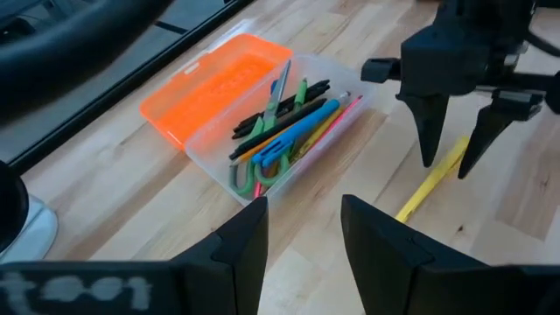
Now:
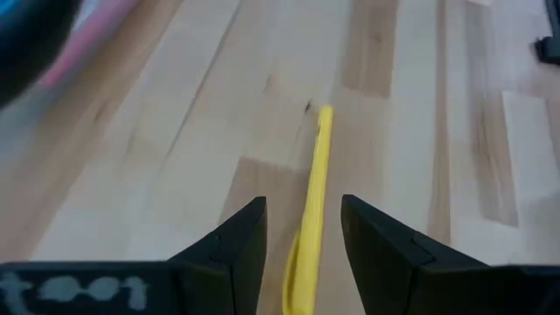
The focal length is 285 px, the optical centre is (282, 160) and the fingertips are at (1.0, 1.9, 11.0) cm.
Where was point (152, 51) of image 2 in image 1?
[353, 159]
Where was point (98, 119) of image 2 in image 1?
[315, 198]
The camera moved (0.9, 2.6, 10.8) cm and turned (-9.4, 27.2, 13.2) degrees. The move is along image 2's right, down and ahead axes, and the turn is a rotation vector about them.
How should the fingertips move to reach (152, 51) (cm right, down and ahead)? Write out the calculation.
In image 1: (353, 159)
Lens distortion: small
Without the rotation = (353, 159) rotated by (9.4, -27.2, -13.2) degrees = (208, 111)
Disparity in y = 111 - 51 = 60 px
Pixels from centre = 111 - 160 = -49 px
Depth = (focal length * move down - pixels from centre * move ahead) / disparity = (285 * 2.6 - (-49) * 10.8) / 60 = (741 - (-529.2)) / 60 = 1270.2 / 60 = 21.2 cm
Right of the camera = (x - centre x) * depth / focal length = (152 - 282) * 21.2 / 285 = -9.7 cm
Down from the camera = (y - centre y) * depth / focal length = (51 - 160) * 21.2 / 285 = -8.1 cm
Offset = (right, down, depth) - fingertips = (-9.7, -8.1, 21.2) - (1.0, 1.9, 11.0) = (-10.7, -10.0, 10.2) cm
Is that point where the fingertips would close? no
